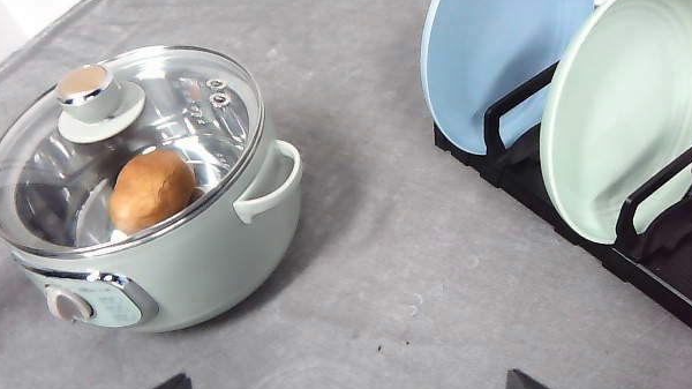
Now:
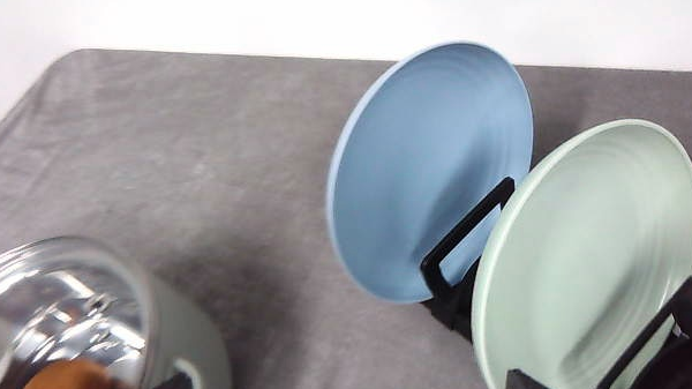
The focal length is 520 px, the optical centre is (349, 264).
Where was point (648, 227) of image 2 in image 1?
[681, 97]
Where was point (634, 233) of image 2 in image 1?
[669, 100]
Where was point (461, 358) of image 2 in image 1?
[503, 208]
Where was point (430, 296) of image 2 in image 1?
[485, 152]
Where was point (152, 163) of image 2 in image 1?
[228, 45]
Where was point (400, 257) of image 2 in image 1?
[465, 112]
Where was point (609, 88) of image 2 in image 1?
hidden
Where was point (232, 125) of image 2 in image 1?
[306, 23]
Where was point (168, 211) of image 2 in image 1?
hidden
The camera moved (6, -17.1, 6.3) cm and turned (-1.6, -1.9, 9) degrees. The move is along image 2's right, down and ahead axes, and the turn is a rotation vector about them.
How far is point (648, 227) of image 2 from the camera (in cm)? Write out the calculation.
In image 1: (681, 97)
Lens distortion: small
With the camera's turn undone = (681, 97) rotated by (1.6, 1.9, -9) degrees = (677, 24)
Disparity in y = 24 - 227 = -203 px
Pixels from centre = 24 - 264 = -240 px
Depth = (focal length * move down - pixels from centre * move ahead) / disparity = (520 * (-17.1) - (-240) * 6.3) / (-203) = (-8892 - (-1512)) / (-203) = -7380 / (-203) = 36.4 cm
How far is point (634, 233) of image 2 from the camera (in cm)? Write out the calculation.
In image 1: (669, 100)
Lens distortion: small
With the camera's turn undone = (669, 100) rotated by (1.6, 1.9, -9) degrees = (665, 29)
Disparity in y = 29 - 233 = -204 px
Pixels from centre = 29 - 264 = -235 px
Depth = (focal length * move down - pixels from centre * move ahead) / disparity = (520 * (-17.1) - (-235) * 6.3) / (-204) = (-8892 - (-1480.5)) / (-204) = -7411.5 / (-204) = 36.3 cm
